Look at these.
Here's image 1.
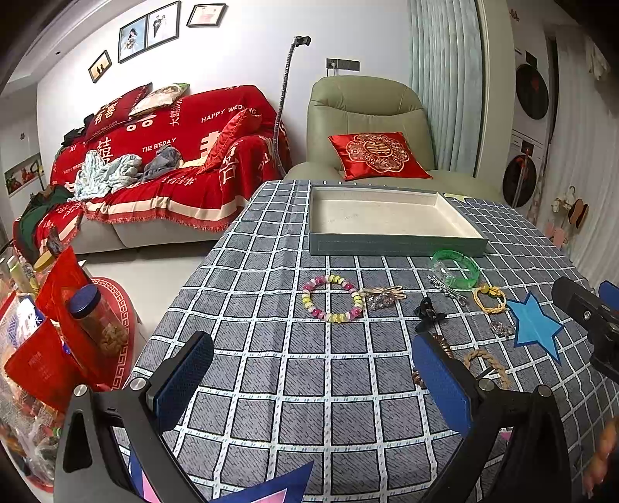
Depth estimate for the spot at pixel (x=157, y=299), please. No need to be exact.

roughly 101 cm

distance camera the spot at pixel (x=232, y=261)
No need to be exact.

roughly 32 cm

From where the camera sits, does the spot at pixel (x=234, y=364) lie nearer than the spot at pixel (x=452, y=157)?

yes

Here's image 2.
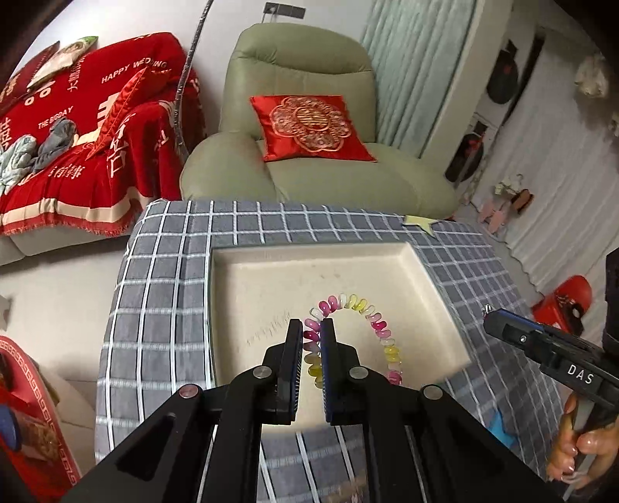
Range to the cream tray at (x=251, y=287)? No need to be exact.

roughly 28 cm

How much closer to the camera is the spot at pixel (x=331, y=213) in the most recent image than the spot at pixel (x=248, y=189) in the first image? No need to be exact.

55 cm

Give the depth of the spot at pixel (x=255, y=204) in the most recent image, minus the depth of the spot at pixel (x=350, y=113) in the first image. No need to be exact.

-80 cm

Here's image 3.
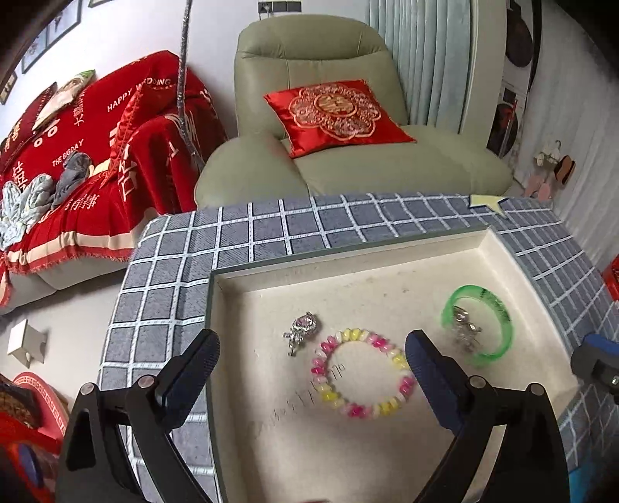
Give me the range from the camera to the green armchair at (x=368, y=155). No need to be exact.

roughly 59 cm

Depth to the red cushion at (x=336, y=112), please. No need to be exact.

roughly 65 cm

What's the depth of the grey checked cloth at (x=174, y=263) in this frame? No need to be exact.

roughly 23 cm

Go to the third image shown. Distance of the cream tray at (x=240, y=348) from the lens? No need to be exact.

roughly 17 cm

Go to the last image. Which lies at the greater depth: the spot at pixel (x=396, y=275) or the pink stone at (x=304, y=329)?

the spot at pixel (x=396, y=275)

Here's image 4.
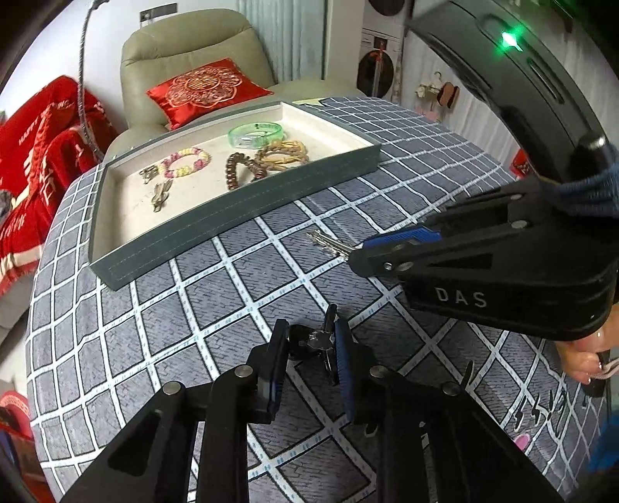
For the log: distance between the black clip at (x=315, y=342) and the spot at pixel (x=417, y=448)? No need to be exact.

roughly 8 cm

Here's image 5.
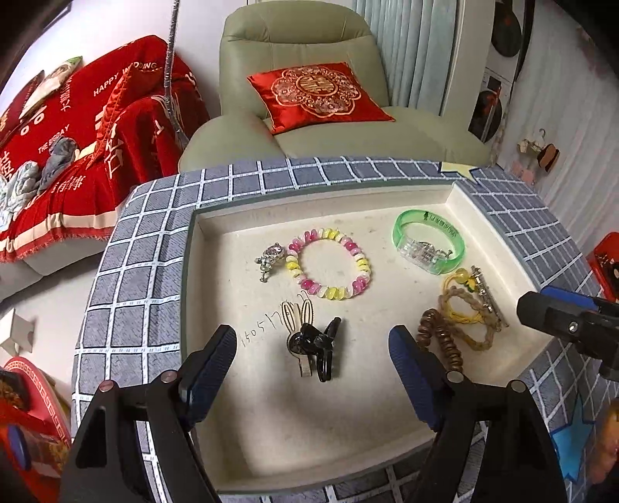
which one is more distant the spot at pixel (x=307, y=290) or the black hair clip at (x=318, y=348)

the spot at pixel (x=307, y=290)

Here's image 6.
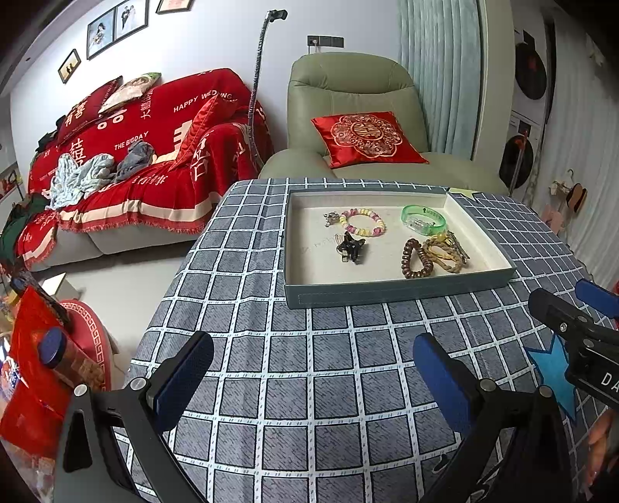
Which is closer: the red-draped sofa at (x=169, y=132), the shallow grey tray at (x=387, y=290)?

the shallow grey tray

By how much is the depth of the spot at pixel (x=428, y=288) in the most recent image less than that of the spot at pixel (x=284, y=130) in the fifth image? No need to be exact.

40 cm

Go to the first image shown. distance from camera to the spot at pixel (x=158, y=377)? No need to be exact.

roughly 7 cm

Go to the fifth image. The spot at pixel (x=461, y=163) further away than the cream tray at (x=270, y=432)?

yes

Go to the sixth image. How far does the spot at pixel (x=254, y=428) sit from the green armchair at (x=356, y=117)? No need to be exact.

roughly 116 cm

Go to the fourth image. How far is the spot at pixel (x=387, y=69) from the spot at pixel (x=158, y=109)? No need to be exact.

roughly 177 cm

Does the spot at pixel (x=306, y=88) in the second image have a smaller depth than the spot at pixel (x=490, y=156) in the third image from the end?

no

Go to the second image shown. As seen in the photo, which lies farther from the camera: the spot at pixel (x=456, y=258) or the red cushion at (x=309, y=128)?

the red cushion at (x=309, y=128)

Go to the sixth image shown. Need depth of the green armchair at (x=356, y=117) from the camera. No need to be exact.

roughly 94 cm

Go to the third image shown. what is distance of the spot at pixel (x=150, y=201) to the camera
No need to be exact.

roughly 58 cm

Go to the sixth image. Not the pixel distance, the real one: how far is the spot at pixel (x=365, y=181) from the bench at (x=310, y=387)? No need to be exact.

roughly 42 cm

